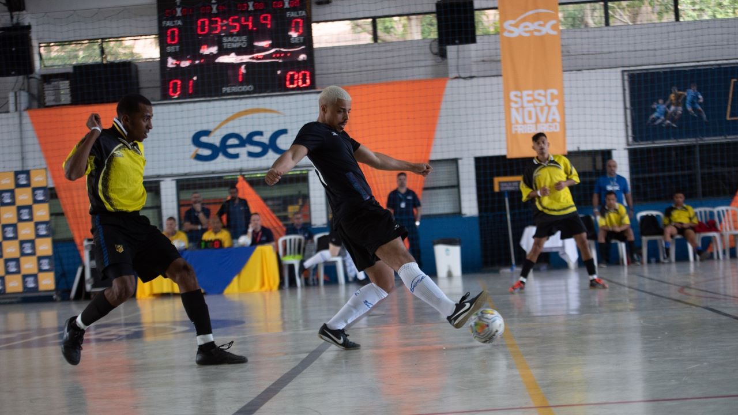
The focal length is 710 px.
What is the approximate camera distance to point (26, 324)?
9.73 metres

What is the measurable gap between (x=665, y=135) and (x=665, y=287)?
8470mm

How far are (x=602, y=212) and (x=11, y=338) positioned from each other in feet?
38.3

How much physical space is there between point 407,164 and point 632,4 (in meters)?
14.3

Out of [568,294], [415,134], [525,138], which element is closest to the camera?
[568,294]

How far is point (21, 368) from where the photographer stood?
5398 millimetres

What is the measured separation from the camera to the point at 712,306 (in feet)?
21.3

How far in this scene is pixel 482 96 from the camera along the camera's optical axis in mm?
16516

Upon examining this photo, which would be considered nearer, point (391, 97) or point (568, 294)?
point (568, 294)

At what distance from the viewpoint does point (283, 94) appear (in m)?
16.5

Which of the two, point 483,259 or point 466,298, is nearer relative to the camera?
point 466,298

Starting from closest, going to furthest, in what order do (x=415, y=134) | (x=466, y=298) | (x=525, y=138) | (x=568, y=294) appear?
1. (x=466, y=298)
2. (x=568, y=294)
3. (x=525, y=138)
4. (x=415, y=134)

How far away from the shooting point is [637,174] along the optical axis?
16.7 m

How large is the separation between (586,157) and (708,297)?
381 inches

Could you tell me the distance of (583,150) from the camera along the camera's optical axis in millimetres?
16547

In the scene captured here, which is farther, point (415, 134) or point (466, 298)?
point (415, 134)

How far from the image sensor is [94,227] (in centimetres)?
500

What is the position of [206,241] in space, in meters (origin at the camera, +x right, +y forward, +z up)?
(-3.39, 14.88, -0.72)

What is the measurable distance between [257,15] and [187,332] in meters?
9.70

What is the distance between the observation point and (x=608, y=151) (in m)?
16.6

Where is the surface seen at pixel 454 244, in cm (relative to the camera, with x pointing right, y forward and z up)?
(181, 1513, -79)

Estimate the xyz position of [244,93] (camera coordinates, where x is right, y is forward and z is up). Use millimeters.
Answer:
(-2722, 15617, 2495)

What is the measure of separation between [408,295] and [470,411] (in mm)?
7305
